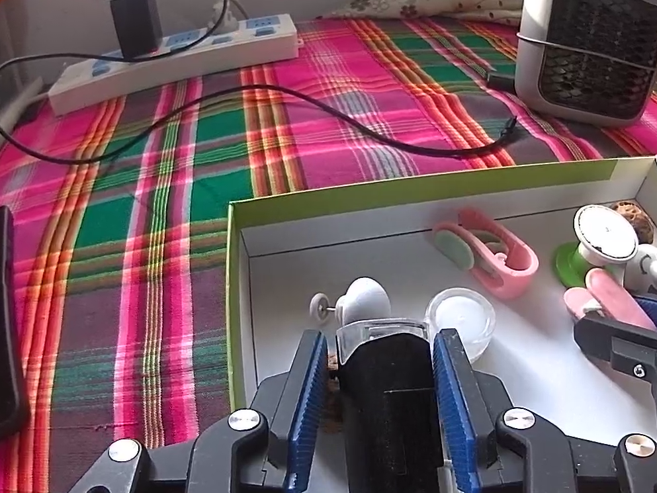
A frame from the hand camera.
To look directly at the white round gadget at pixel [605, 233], should a person sharing the camera's viewpoint turn right or left? -> Right.
Suppose the white round gadget is dragged straight away from the pink clip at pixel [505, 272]. Which way does it move in the camera's view, left or right? -> Right.
